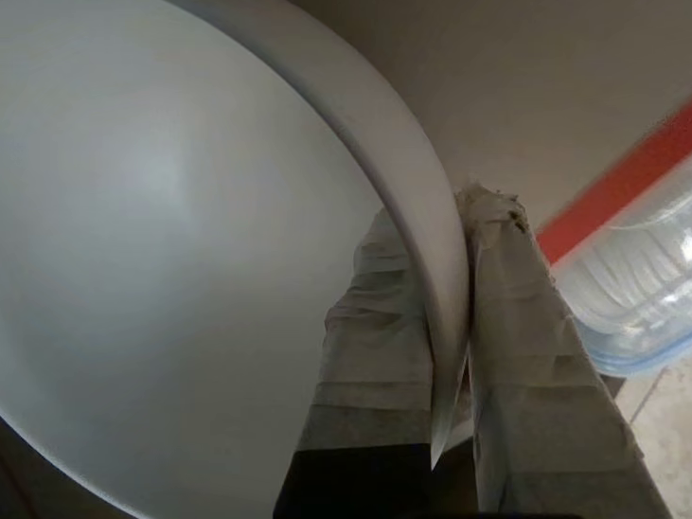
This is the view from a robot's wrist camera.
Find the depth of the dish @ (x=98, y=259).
184 millimeters
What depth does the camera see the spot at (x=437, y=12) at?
144 millimeters
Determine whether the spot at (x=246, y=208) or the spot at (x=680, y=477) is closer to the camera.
the spot at (x=246, y=208)
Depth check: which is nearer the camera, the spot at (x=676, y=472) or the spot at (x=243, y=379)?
the spot at (x=243, y=379)
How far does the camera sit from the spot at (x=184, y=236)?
188 millimeters
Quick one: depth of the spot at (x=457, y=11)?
141 millimeters
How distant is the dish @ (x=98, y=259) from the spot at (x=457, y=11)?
122 millimeters
